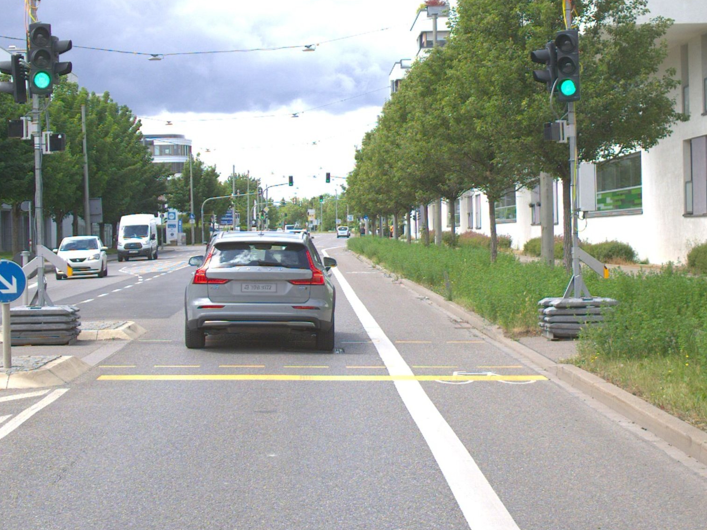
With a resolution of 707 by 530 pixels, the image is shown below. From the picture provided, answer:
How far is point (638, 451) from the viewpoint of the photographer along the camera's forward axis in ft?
36.7

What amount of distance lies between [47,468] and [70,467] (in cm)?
18

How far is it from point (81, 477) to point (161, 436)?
1.84m

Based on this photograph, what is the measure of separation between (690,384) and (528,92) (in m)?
13.4

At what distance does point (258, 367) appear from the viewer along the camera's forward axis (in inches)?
696

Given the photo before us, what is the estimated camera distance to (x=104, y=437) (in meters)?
11.8

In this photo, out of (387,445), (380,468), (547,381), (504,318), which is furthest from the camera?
(504,318)

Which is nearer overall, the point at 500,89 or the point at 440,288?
the point at 500,89

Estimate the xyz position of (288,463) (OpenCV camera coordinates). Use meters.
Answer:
(-0.42, 1.29, 10.47)

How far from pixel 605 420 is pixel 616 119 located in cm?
1523

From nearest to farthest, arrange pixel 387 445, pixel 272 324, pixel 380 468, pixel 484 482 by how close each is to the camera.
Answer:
pixel 484 482 → pixel 380 468 → pixel 387 445 → pixel 272 324

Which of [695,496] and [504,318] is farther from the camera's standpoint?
[504,318]

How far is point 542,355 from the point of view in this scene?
62.6ft

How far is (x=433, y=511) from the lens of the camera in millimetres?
8833

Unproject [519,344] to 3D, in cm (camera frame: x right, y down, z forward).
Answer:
(216, 103, 2096)

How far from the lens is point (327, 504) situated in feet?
29.5

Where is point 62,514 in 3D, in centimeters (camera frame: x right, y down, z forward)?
(-157, 134, 863)

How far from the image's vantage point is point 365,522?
27.7 ft

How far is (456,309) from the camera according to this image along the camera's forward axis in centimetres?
3023

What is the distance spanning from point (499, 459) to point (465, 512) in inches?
78.7

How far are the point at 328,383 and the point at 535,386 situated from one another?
2.04 meters

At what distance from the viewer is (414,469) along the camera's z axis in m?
10.3

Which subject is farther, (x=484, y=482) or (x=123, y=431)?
(x=123, y=431)
